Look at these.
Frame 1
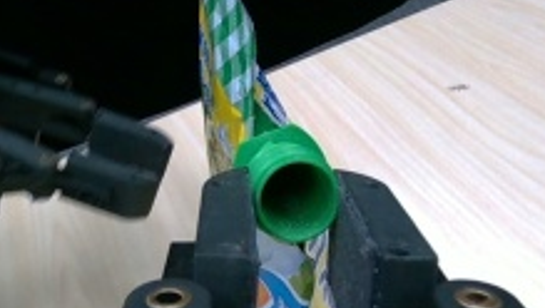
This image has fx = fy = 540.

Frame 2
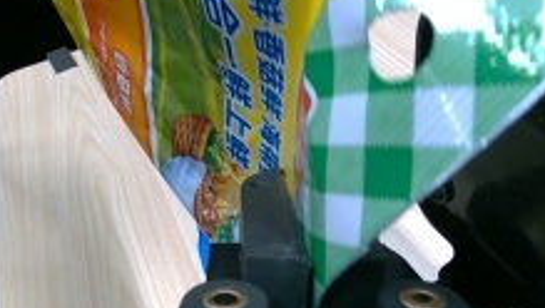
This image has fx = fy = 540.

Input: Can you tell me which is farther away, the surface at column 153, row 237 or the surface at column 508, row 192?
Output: The surface at column 153, row 237
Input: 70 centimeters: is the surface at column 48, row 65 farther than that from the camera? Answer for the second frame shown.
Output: No
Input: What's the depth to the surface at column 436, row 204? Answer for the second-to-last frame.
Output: 33.7 centimeters
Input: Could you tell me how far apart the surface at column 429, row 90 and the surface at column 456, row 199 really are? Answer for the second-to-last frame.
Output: 11.3 centimeters
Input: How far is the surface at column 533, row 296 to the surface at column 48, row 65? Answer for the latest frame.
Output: 46.5 centimeters
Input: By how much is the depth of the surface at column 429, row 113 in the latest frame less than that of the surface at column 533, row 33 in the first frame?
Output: 39.3 centimeters
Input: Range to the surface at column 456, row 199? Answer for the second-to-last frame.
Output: 33.8 centimeters
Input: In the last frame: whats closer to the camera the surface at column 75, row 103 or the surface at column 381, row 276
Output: The surface at column 381, row 276
